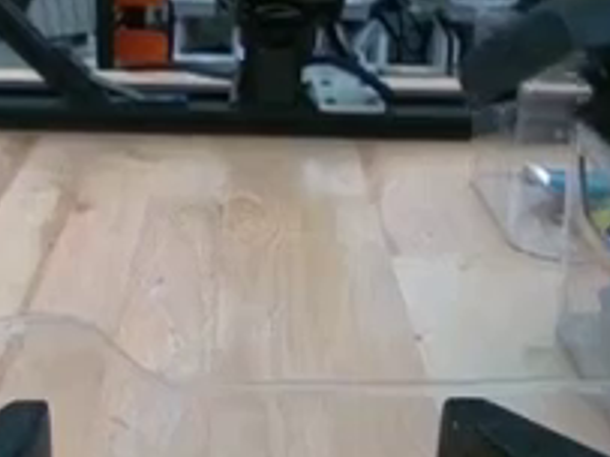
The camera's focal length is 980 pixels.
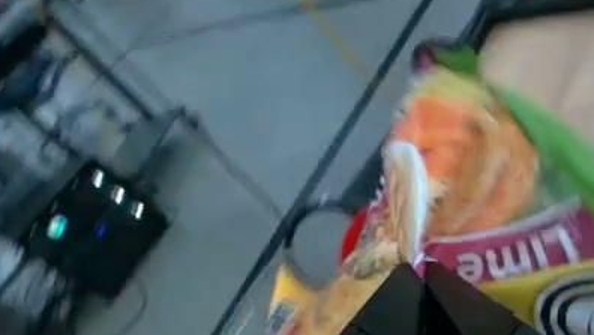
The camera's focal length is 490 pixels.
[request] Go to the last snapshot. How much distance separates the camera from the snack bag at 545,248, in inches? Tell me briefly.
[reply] Maybe 4.6 inches.
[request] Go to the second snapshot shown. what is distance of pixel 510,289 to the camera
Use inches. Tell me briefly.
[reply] Roughly 4.3 inches.
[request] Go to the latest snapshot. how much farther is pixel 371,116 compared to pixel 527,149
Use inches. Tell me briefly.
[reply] 77.8 inches.
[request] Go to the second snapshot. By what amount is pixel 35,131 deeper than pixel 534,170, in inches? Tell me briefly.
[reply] Close to 96.7 inches.
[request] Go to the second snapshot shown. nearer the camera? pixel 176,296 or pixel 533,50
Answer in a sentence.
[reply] Pretty sure it's pixel 533,50.
